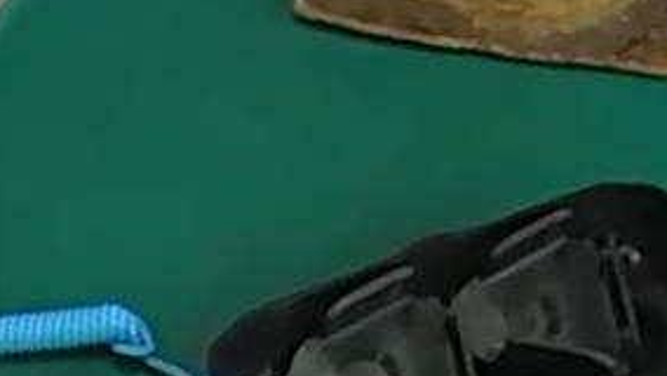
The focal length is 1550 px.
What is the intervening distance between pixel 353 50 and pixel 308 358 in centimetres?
13.6

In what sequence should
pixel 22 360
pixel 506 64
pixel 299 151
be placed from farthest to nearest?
pixel 299 151, pixel 506 64, pixel 22 360

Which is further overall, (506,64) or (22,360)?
(506,64)

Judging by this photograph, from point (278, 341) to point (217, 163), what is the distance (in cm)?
16.8

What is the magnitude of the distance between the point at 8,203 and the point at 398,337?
21.5cm

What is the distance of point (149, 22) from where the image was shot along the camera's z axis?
0.485 meters

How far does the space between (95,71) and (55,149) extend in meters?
0.031

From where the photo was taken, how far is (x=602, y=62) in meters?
0.428

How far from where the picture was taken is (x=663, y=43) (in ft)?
1.409

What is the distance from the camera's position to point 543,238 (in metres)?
0.344

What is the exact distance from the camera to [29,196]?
1.691ft

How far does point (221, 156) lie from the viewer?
488 mm

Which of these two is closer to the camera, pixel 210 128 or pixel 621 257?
pixel 621 257

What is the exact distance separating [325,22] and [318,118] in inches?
1.42

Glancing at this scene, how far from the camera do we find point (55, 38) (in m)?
0.498

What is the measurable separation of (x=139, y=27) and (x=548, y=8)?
13.4 centimetres

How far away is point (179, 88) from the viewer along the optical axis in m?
0.486

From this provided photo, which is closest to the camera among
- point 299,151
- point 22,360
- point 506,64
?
point 22,360

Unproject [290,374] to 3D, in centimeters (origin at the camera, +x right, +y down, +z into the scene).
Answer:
(-0.9, 4.0, 33.2)

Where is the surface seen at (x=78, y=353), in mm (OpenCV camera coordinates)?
(-57, 37, 348)

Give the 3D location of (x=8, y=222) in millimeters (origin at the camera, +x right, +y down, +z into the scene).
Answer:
(-109, 11, 519)

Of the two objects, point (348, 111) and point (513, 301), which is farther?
point (348, 111)

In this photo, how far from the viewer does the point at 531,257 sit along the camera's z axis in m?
0.346
